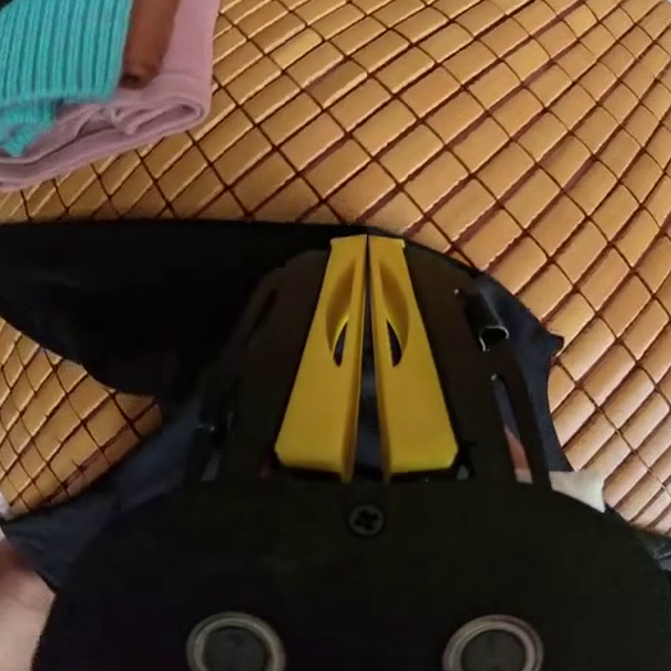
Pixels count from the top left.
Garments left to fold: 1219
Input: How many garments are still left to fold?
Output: There are 1219 garments left to fold.
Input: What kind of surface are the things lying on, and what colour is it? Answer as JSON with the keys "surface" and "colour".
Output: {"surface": "mat of small rectangular tiles", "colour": "tan"}
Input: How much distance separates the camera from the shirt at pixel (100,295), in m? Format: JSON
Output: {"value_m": 0.215}
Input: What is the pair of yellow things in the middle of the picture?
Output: Gripper fingers
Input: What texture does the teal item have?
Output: Ribbed knit
